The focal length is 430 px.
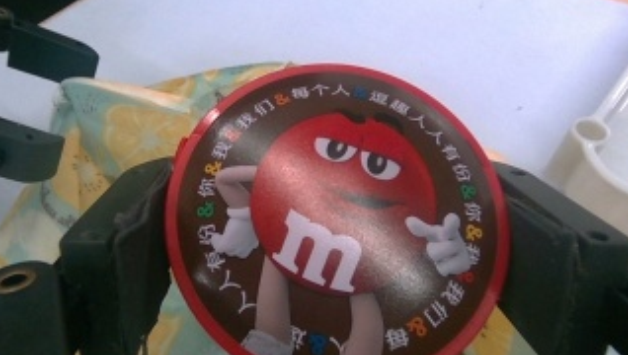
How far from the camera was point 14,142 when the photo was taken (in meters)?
0.144

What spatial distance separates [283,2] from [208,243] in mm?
305

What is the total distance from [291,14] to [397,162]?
11.01 inches

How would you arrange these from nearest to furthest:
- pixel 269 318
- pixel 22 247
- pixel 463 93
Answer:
pixel 269 318, pixel 22 247, pixel 463 93

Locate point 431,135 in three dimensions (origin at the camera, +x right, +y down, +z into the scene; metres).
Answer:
(0.023, -0.008, 0.087)

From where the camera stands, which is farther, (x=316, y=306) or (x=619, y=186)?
(x=619, y=186)

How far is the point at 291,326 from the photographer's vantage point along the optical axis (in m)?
0.074

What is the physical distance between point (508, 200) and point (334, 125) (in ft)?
0.119

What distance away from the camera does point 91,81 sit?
0.195 meters

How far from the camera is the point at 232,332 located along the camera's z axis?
2.91 inches

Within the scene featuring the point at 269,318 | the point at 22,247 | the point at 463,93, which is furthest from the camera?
the point at 463,93

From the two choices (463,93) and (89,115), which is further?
(463,93)

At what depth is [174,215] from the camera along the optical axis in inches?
3.09

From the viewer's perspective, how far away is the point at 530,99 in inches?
10.54

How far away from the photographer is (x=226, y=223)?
0.079m

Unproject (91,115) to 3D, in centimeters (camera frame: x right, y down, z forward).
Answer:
(-9.9, -2.8, 18.4)

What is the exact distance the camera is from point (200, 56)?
0.312m

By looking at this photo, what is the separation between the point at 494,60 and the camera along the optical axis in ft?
0.945

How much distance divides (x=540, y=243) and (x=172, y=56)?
0.298m

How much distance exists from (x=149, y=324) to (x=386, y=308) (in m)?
0.043

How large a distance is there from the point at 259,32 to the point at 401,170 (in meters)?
0.269

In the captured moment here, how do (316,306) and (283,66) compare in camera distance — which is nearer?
(316,306)

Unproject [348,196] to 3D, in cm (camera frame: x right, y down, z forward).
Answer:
(0.6, 0.3, 8.1)
